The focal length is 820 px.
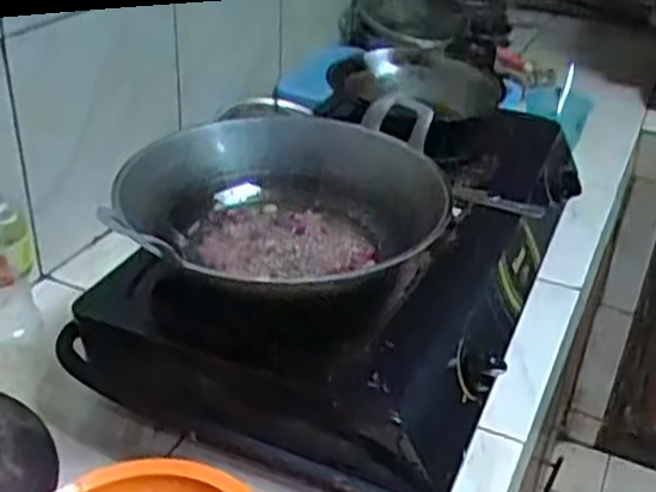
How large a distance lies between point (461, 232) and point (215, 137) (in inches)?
11.10

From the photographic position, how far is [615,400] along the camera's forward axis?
1719mm

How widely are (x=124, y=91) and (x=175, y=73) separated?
7.9cm

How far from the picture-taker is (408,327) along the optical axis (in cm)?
75.7

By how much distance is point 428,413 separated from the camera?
70.6 centimetres

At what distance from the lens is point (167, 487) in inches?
27.24

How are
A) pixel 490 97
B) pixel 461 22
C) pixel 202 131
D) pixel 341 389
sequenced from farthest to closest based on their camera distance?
pixel 461 22 > pixel 490 97 > pixel 202 131 > pixel 341 389

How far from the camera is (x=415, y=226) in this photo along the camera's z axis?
2.651 ft

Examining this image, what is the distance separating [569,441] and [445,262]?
3.656 ft

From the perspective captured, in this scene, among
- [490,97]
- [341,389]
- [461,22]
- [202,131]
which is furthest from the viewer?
[461,22]

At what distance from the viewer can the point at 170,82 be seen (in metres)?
1.09

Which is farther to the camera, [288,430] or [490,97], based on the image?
[490,97]

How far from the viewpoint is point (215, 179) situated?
0.83 meters

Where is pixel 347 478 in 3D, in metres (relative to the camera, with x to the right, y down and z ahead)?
(0.016, 0.192, 0.678)

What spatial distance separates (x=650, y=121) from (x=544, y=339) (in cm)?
71.8

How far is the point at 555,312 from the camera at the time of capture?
1.01 m

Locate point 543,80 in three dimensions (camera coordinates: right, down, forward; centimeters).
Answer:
(38.3, -29.5, 145.4)

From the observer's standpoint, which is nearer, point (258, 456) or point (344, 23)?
point (258, 456)

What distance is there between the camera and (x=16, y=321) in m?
0.81

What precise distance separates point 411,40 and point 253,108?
1.895 feet

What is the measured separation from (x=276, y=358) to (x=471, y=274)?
10.37 inches

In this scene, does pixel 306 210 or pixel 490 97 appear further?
pixel 490 97

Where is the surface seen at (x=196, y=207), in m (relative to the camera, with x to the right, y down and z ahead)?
(-0.125, -0.037, 0.786)
